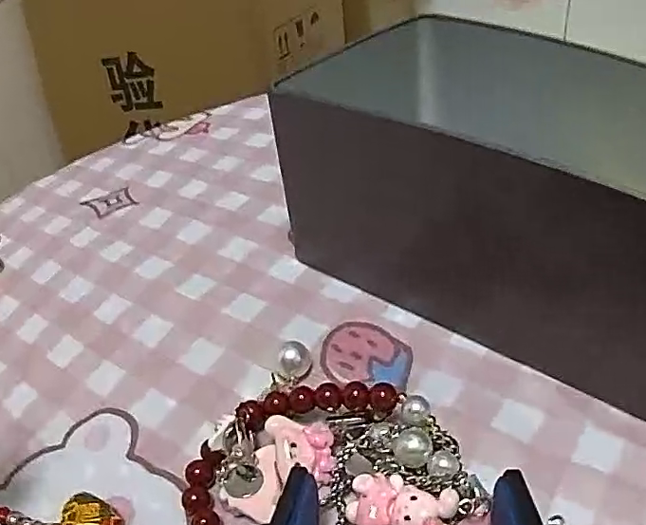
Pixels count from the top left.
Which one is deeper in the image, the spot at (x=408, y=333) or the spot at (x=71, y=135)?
the spot at (x=71, y=135)

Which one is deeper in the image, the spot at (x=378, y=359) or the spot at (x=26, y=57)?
the spot at (x=26, y=57)

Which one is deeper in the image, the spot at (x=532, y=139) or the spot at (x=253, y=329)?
the spot at (x=532, y=139)

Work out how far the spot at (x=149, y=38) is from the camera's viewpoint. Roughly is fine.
around 790 millimetres

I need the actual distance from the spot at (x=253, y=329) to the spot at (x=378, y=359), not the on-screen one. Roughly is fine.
around 43 millimetres

